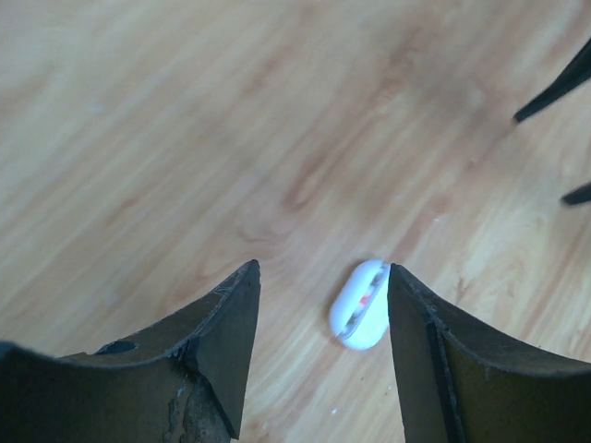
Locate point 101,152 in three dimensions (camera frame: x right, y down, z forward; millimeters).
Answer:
(-128, -46, 276)

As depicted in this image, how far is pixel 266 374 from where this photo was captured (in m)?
0.283

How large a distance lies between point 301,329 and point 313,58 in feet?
0.700

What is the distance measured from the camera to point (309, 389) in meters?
0.288

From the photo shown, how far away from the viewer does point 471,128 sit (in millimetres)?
354

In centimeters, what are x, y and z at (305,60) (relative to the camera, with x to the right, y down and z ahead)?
(0.8, -12.9, 32.1)

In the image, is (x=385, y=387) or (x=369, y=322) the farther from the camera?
(x=385, y=387)

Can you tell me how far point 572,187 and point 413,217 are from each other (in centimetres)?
18.8

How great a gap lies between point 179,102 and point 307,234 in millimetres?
132

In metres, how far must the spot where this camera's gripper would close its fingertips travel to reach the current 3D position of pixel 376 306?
0.148

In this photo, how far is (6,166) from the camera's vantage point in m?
0.261

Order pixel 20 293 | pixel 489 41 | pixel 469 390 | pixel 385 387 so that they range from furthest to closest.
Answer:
pixel 489 41 → pixel 385 387 → pixel 20 293 → pixel 469 390

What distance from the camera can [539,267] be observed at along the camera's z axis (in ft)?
1.159

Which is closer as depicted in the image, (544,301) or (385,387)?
(385,387)

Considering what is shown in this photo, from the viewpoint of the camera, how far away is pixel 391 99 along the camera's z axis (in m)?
0.337

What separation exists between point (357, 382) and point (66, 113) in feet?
0.909

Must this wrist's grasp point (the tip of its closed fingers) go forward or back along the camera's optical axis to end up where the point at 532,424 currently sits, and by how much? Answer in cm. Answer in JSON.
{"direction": "back", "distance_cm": 9.9}

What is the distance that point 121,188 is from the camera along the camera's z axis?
27.6cm

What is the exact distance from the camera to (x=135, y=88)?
0.940 ft

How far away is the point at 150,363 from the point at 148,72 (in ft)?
0.893

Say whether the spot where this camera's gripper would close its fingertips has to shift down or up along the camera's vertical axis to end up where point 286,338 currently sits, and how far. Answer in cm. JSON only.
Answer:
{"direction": "down", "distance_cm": 6.6}

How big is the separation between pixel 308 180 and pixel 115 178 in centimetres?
13.4

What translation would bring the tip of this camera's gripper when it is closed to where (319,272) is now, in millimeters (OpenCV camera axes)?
(8, 20, 153)

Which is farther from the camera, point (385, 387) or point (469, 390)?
point (385, 387)

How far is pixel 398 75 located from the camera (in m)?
0.341

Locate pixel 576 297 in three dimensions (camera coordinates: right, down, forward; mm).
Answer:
(270, 73, 359)

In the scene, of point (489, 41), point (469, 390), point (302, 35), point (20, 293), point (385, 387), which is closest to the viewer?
point (469, 390)
